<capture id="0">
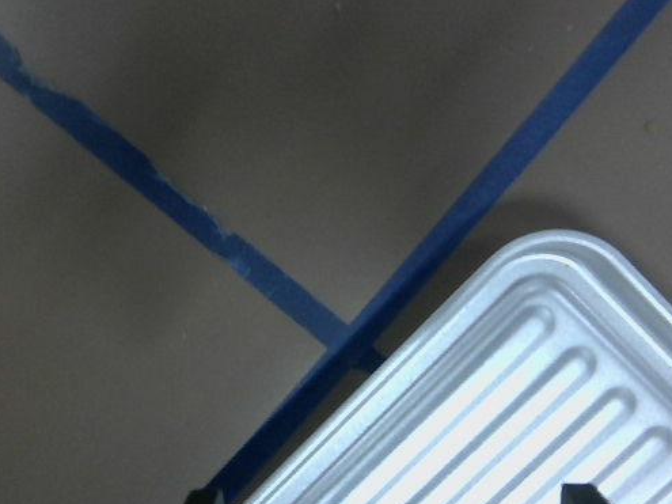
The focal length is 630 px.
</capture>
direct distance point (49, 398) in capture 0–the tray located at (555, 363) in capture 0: 6.5 inches.
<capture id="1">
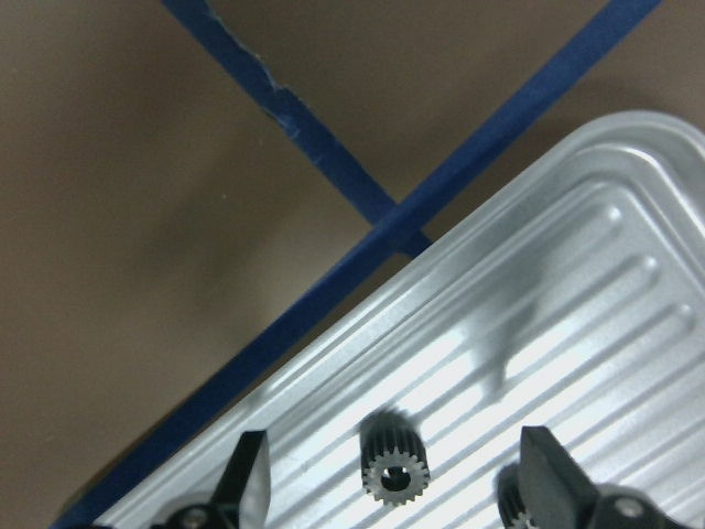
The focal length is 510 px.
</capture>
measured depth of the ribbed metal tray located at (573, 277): 6.0 inches.
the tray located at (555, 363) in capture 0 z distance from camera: 7.9 inches.
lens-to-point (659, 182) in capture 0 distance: 7.7 inches.
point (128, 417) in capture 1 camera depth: 6.8 inches.
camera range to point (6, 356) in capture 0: 7.9 inches.
